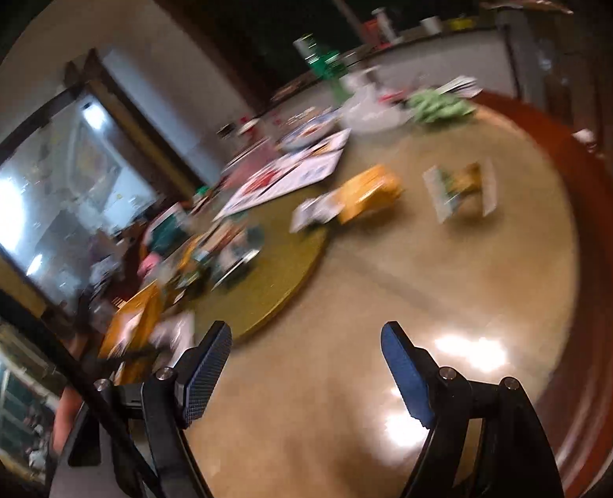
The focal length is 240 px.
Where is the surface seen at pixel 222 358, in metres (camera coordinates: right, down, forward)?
(-0.039, 0.050, 0.099)

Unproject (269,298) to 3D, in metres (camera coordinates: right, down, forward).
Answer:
(-0.042, 0.056, 0.270)

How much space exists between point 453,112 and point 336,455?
470 millimetres

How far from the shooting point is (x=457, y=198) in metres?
0.18

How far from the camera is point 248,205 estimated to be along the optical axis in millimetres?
483

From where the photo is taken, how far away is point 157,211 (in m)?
1.44

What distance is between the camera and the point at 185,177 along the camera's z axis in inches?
67.80

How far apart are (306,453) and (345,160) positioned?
0.43 metres

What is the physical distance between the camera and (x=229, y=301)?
31.0cm

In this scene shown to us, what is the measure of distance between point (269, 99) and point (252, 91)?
0.13 metres

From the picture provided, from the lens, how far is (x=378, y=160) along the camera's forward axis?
0.37m

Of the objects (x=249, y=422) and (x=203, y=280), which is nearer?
(x=249, y=422)

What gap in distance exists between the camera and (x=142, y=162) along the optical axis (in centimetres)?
143.0

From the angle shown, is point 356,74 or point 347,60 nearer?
point 356,74

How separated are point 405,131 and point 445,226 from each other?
25.3 cm

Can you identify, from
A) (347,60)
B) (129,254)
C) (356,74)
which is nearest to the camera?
(356,74)

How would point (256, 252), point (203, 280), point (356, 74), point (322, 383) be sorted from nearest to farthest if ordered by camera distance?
point (322, 383) < point (256, 252) < point (203, 280) < point (356, 74)

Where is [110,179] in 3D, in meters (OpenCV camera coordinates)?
(-1.426, -0.526, 1.292)

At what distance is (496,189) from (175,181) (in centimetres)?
190.5

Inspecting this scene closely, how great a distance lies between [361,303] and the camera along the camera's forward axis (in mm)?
218

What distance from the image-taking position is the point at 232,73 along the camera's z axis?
125.9 centimetres

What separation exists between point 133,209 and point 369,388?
5.836 feet

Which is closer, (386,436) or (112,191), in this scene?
(386,436)
